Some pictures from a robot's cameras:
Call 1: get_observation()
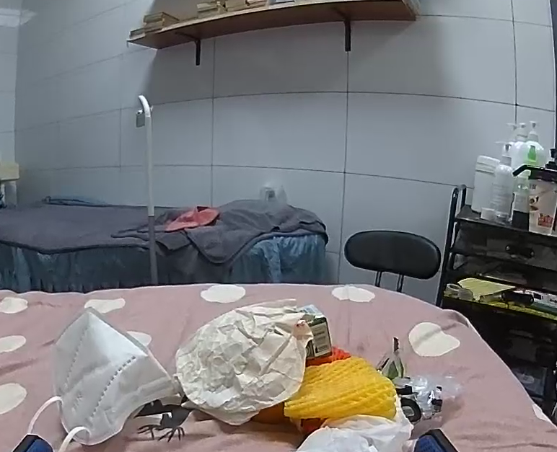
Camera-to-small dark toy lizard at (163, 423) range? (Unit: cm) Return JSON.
{"estimate_cm": 32.8}

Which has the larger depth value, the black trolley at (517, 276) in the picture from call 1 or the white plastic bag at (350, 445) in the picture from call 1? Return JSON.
{"estimate": "black trolley"}

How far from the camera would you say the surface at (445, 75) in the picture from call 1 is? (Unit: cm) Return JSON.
{"estimate_cm": 138.5}

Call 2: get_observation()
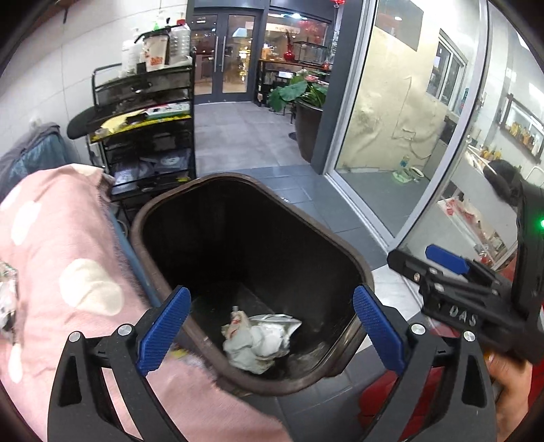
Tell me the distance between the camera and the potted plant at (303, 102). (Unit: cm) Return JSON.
{"estimate_cm": 165.9}

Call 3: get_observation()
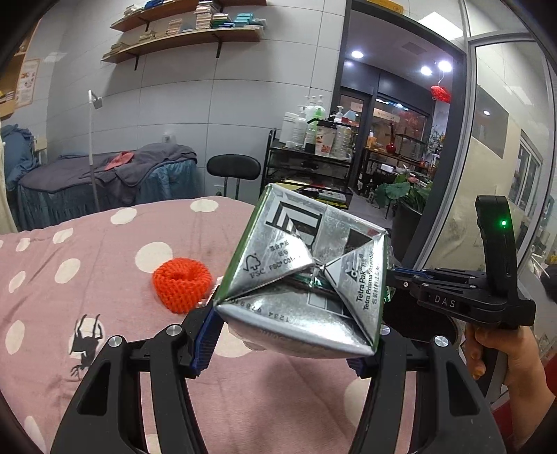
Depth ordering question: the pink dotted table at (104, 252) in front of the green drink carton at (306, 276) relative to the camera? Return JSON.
{"estimate": false}

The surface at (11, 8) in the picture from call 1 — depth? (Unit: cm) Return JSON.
{"estimate_cm": 253.2}

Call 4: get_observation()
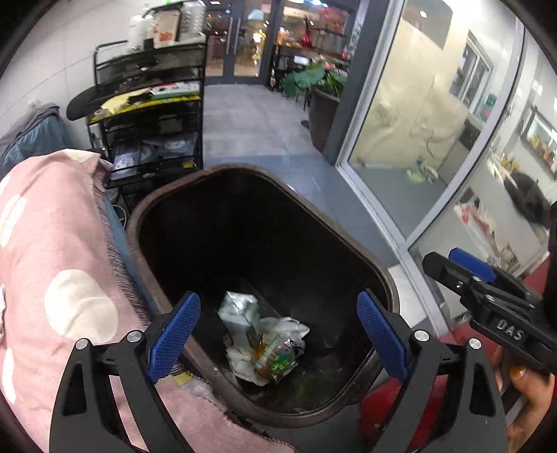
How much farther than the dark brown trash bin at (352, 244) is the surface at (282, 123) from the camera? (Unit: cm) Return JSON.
{"estimate_cm": 204.0}

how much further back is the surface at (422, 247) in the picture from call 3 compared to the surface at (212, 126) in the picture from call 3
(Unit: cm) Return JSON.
{"estimate_cm": 29.3}

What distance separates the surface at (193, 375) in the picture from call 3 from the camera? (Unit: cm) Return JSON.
{"estimate_cm": 6.1}

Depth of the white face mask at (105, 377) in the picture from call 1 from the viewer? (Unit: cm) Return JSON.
{"estimate_cm": 31.0}

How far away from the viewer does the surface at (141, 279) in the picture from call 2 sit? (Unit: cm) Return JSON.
{"estimate_cm": 24.9}

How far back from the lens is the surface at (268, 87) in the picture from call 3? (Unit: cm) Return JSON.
{"estimate_cm": 105.6}

